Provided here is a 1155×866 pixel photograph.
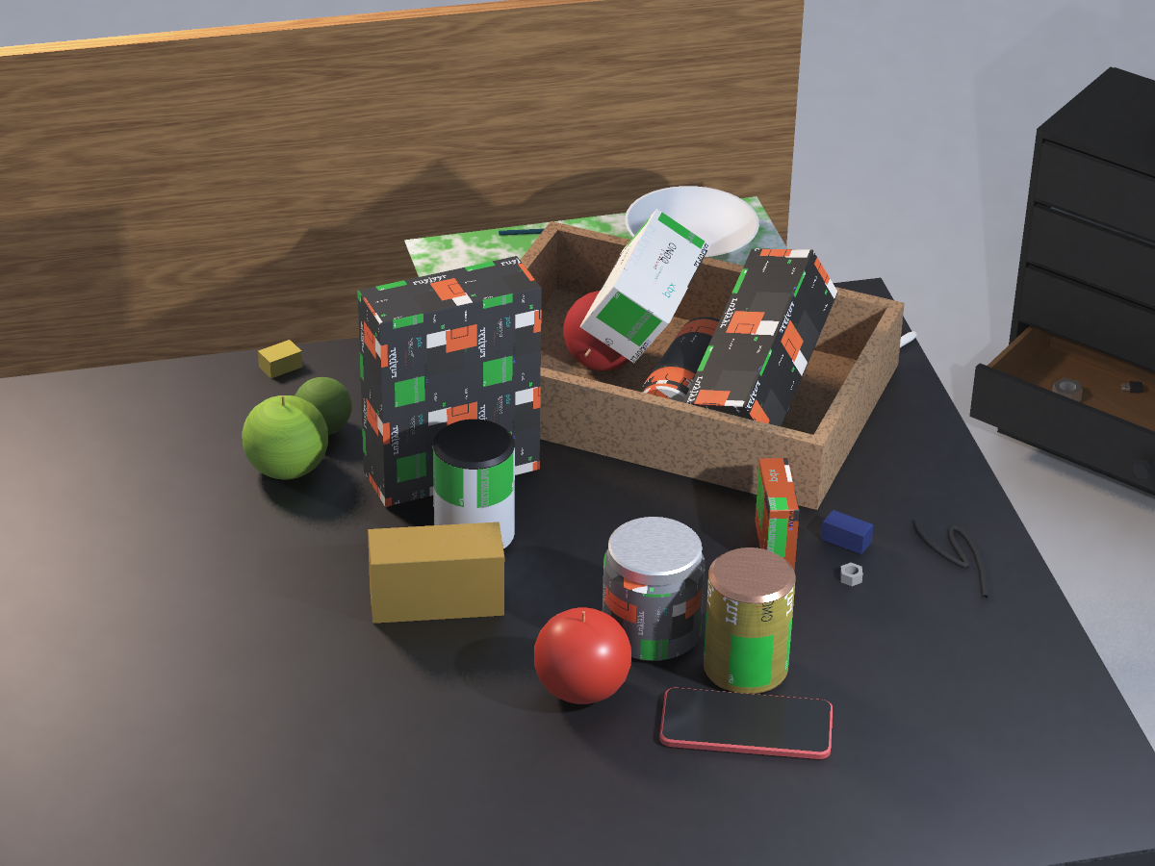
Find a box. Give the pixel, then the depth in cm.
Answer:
(765, 336), 266.0 cm

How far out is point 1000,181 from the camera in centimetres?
489.7

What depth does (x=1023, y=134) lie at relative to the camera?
5030 millimetres

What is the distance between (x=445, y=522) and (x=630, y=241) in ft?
1.298

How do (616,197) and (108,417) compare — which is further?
(616,197)

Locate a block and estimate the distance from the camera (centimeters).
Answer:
(436,572), 247.6 centimeters

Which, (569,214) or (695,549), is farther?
(569,214)

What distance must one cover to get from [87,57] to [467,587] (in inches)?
33.68

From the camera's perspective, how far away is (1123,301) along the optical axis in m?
4.033

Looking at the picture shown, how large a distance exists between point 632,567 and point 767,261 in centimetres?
43.8

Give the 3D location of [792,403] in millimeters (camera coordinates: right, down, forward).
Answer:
(212, -29, 2777)

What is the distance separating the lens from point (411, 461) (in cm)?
261.8

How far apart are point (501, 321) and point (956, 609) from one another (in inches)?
19.15

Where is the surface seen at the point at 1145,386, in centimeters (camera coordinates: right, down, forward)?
(84.7, -7.0, 419.9)

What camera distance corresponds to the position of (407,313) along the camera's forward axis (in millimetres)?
2528

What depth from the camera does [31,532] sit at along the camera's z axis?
2.599 meters

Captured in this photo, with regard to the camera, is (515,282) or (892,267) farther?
(892,267)

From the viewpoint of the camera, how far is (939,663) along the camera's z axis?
247.3 cm

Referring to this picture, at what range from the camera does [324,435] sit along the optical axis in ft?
8.695
